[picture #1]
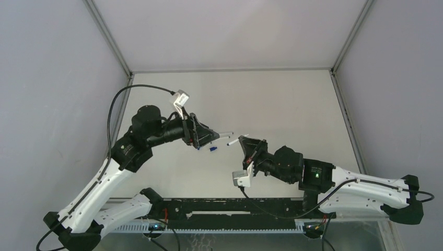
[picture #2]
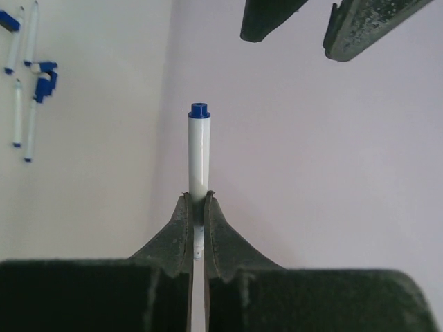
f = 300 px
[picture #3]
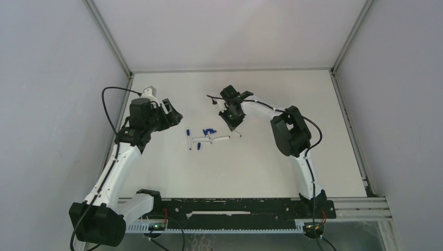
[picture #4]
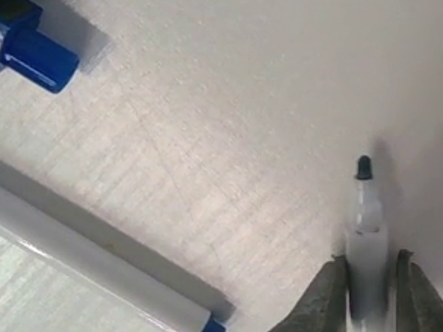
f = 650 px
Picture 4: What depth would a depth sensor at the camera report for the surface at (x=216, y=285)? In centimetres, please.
16.0 centimetres
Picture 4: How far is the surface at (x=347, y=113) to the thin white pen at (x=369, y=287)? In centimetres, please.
4.1 centimetres
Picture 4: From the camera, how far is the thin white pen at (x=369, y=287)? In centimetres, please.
14.3 centimetres
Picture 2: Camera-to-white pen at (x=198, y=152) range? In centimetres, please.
13.3 centimetres
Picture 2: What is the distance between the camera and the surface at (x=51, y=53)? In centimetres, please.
40.4 centimetres
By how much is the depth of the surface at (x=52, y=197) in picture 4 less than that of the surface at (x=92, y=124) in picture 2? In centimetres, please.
35.6 centimetres
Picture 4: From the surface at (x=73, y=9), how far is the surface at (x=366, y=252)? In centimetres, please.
7.6 centimetres
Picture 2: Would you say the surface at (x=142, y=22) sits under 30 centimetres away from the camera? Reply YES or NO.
NO
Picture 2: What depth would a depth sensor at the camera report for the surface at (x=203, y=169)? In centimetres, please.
13.7 centimetres
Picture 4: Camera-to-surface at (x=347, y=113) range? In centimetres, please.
13.0 centimetres
